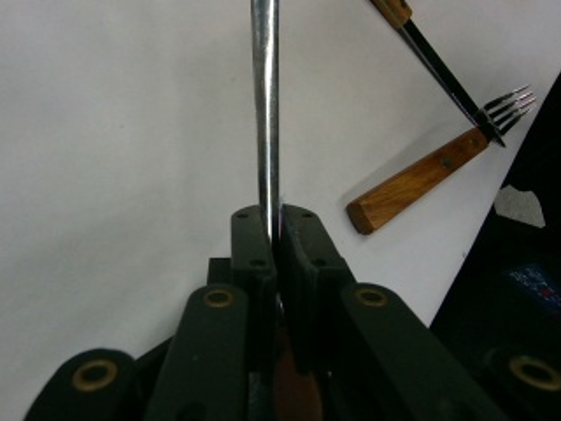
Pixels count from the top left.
How wide is the wooden handle @ x=386, y=200, so I know how far to open the claw? Tell me briefly. -> About 1.4 cm across.
How far from the camera would you say the wooden handle @ x=386, y=200 is? Tell me briefly. -> Somewhere near 16.9 cm.
